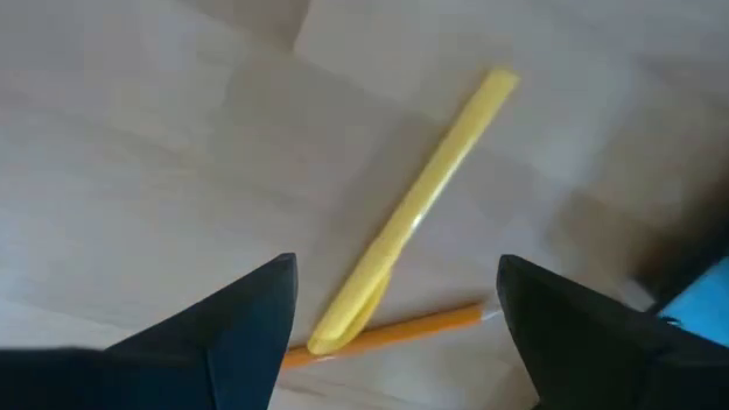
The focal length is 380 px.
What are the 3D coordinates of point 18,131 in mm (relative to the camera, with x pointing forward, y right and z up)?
(127, -117, 25)

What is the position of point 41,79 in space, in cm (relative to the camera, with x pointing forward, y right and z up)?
(11.9, -10.2, 4.0)

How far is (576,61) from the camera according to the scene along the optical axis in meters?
0.122

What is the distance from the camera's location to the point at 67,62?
116mm

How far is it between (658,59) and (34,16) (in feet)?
0.633

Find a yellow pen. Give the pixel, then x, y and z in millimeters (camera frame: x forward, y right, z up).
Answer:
(415, 205), at (143, 19, 0)

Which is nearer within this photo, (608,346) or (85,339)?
(608,346)

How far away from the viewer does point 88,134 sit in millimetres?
128

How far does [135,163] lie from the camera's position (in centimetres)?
13.4

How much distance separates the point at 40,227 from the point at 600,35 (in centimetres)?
21.1

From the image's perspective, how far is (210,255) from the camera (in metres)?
0.155

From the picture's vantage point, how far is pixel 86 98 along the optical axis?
122mm

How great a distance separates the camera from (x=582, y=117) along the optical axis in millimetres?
131

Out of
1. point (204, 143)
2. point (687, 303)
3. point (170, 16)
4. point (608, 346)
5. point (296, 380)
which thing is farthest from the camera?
point (296, 380)

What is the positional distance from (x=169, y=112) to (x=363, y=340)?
0.125 meters

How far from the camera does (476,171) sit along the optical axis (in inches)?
5.53

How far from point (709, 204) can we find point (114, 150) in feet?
0.745

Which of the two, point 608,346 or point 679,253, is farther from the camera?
point 679,253
